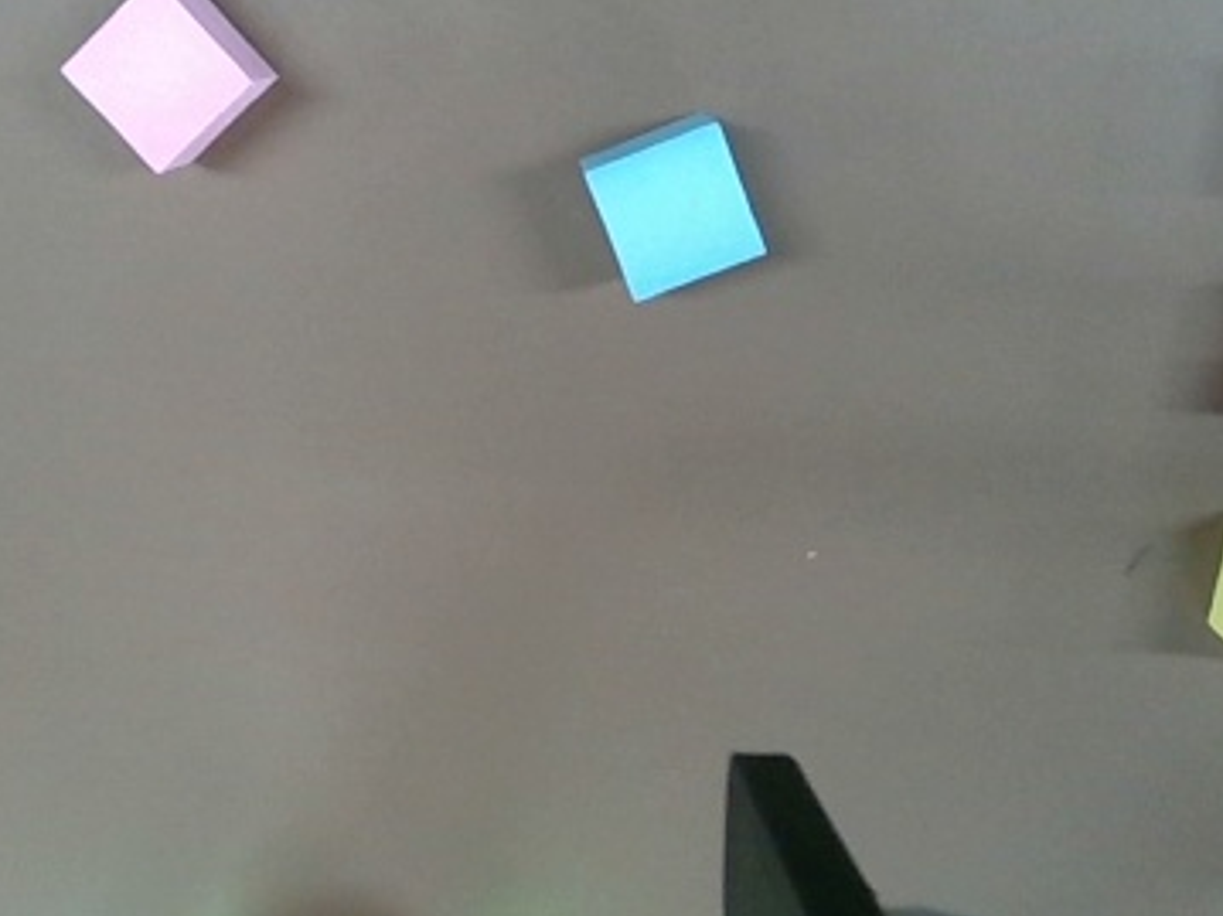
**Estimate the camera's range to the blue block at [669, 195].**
557 mm.

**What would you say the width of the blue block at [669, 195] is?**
59 mm.

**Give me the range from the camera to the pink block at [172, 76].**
566 mm.

